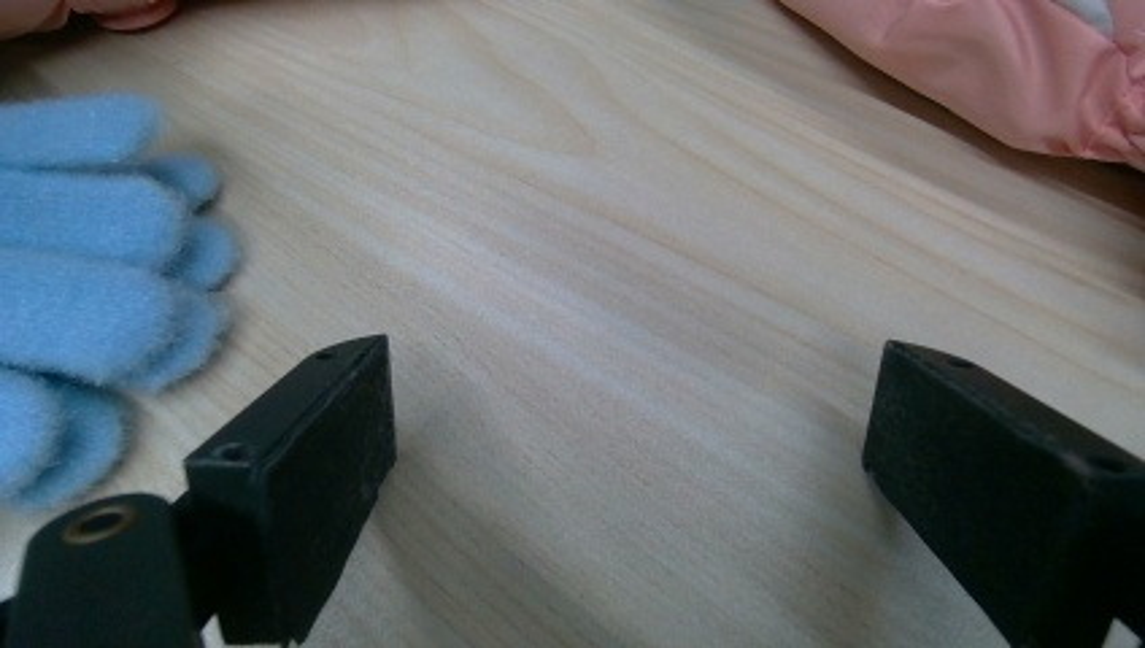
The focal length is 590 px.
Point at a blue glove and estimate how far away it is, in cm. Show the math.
Position in the image: (101, 255)
Edge pixels: (120, 95), (120, 457)
Apparent size = 457 - 95 = 362 px
True size ≈ 6.7 cm
Depth = focal length × true size / apparent size = 590 × 6.7 / 362 = 10.9 cm
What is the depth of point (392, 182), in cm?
13.2
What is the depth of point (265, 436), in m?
0.06
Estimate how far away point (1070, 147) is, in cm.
12.2
